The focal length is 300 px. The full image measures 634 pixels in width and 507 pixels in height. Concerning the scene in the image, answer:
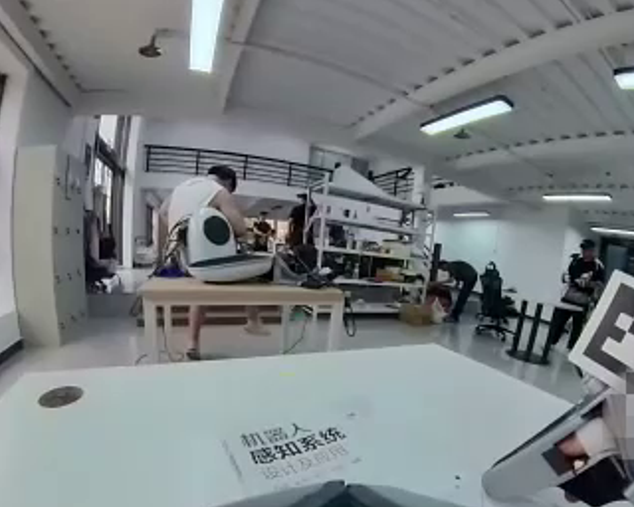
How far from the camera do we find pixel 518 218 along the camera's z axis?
18.254 ft

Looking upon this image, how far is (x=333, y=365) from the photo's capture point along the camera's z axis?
1.549ft

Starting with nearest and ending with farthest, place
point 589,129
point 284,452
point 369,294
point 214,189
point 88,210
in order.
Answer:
point 284,452, point 214,189, point 589,129, point 88,210, point 369,294

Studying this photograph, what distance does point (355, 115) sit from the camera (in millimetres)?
4219

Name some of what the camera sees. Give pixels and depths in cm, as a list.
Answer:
- book [294,446]: 24.2 cm

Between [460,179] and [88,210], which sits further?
[460,179]

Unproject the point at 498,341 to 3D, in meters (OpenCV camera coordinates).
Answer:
(2.646, 1.167, 3.771)

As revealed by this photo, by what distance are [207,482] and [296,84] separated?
402.9 cm

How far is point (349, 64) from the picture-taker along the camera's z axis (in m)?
3.016

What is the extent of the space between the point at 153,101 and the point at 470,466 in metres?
4.639

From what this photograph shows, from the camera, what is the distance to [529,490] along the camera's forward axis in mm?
136

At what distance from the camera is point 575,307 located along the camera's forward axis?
275.0 centimetres

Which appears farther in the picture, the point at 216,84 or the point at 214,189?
the point at 216,84

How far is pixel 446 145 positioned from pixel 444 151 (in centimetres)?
26.5

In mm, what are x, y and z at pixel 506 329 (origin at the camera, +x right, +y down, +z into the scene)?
(2855, 1020, 3908)

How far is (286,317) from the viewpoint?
7.806 ft

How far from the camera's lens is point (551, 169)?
4.241 metres

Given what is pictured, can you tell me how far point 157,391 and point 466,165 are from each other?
18.173ft
